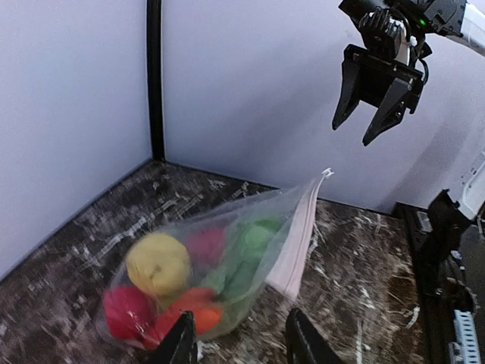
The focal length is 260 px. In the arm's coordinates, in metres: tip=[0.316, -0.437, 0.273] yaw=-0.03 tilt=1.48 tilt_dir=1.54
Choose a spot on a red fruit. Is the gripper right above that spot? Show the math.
Red fruit: pixel (130, 326)
Where the gripper would land: below the picture
Offset right in the picture ~ -0.122 m
Offset up in the picture ~ 0.088 m
Picture right, in the arm's axes = (cos(yaw), sin(yaw)) = (cos(-0.03), sin(-0.03)) = (1.000, -0.030)
Picture up, in the arm's axes = (-sin(yaw), cos(yaw)) = (0.030, 1.000)
Move = offset right * picture right + offset up * picture up = -0.122 * (1.000, -0.030) + 0.088 * (0.030, 1.000) = (-0.119, 0.092) m
Goal = tip + move = (0.316, -0.437) + (-0.119, 0.092) = (0.197, -0.345) m
Distance to move = sqrt((-0.119)**2 + 0.092**2) = 0.150 m
Lined up (within 0.02 m)? 0.150 >= 0.02, so no
